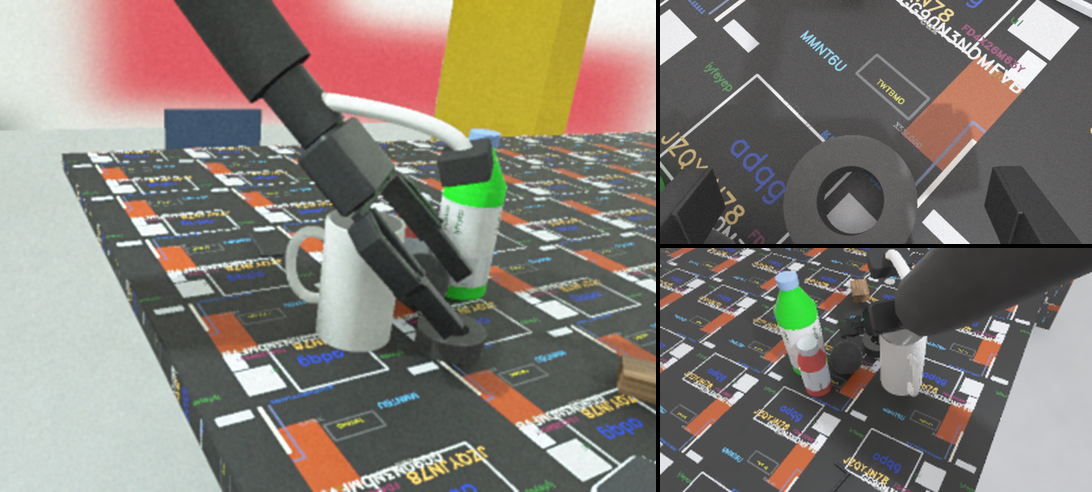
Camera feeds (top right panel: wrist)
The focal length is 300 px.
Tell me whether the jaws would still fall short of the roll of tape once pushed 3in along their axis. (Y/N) N.
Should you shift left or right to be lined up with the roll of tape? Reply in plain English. The roll of tape? left.
